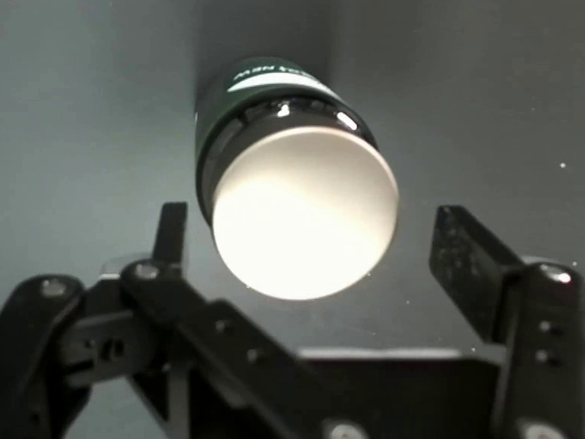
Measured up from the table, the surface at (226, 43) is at 0.0 cm.
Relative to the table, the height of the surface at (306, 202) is 11.0 cm.
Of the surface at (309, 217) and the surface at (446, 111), the surface at (446, 111) is lower.
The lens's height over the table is 26.2 cm.
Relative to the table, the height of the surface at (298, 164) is 10.9 cm.
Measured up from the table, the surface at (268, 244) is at 11.1 cm.
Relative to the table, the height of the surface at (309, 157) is 10.9 cm.
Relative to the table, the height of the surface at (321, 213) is 11.0 cm.
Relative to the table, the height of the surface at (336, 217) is 11.0 cm.
